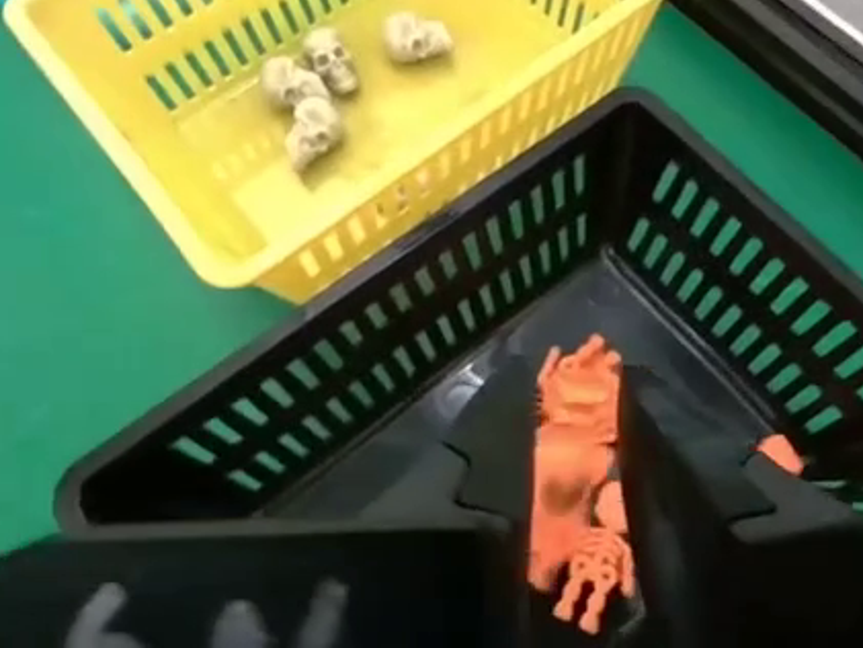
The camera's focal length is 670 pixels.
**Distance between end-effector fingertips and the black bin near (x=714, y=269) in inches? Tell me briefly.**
Looks like 3.3 inches.

